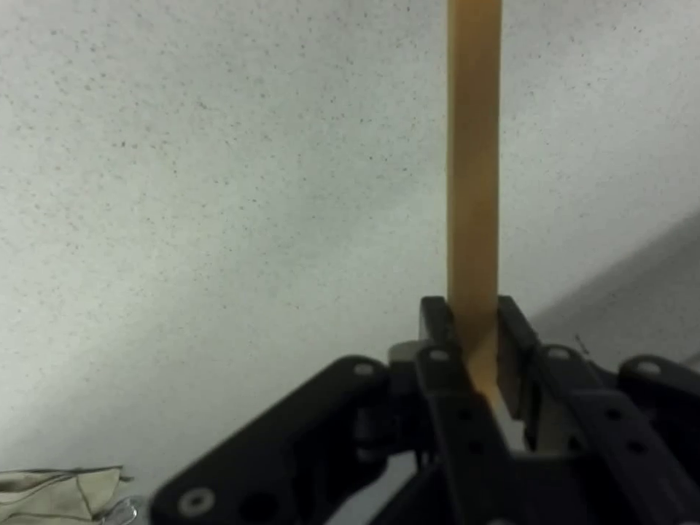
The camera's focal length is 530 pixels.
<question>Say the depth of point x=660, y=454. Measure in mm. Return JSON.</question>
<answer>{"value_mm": 86}</answer>
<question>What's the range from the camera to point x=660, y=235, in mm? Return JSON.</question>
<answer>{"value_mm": 524}</answer>
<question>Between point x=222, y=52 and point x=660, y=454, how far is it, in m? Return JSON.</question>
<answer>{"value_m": 0.276}</answer>
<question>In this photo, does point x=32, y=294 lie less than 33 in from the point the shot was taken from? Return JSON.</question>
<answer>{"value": true}</answer>
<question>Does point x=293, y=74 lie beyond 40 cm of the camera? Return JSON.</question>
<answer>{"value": false}</answer>
